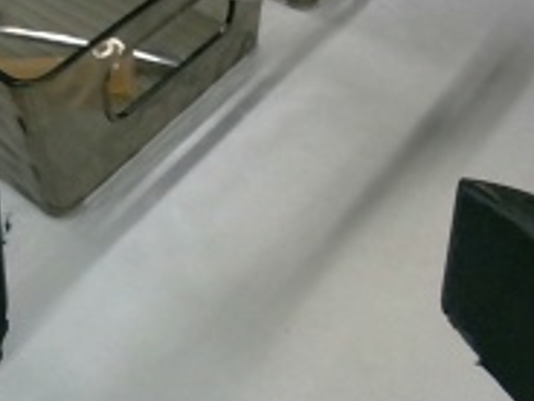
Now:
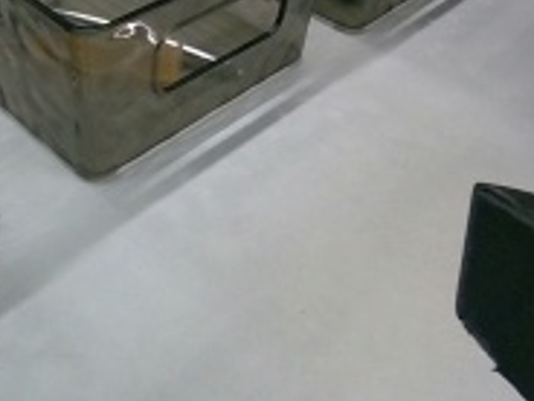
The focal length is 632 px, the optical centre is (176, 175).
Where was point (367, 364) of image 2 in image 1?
[355, 378]
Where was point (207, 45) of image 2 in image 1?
[164, 46]
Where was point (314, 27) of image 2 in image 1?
[267, 8]
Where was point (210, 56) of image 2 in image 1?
[169, 62]
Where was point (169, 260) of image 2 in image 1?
[148, 293]
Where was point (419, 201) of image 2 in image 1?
[391, 193]
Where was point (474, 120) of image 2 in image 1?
[438, 93]
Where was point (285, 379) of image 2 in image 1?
out of view
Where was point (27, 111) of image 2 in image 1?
out of view
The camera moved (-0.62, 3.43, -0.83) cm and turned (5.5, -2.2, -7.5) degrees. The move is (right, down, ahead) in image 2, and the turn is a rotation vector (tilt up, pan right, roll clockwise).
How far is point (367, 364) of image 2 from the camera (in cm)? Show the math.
Match in image 1: (355, 378)
Lens distortion: small
With the camera's turn undone = (355, 378) rotated by (-5.5, 2.2, 7.5) degrees = (355, 475)
Parallax in y = 475 - 364 = 111 px
Pixels from centre = 475 - 175 = 300 px
Depth = (focal length * move down - pixels from centre * move ahead) / parallax = (632 * 3.43 - 300 * (-0.83)) / 111 = (2167.76 - (-249)) / 111 = 2416.76 / 111 = 21.8 cm
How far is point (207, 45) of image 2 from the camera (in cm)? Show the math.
Match in image 1: (164, 46)
Lens distortion: small
With the camera's turn undone = (164, 46) rotated by (-5.5, 2.2, 7.5) degrees = (201, 109)
Parallax in y = 109 - 45 = 64 px
Pixels from centre = 109 - 175 = -66 px
Depth = (focal length * move down - pixels from centre * move ahead) / parallax = (632 * 3.43 - (-66) * (-0.83)) / 64 = (2167.76 - 54.78) / 64 = 2112.98 / 64 = 33.0 cm
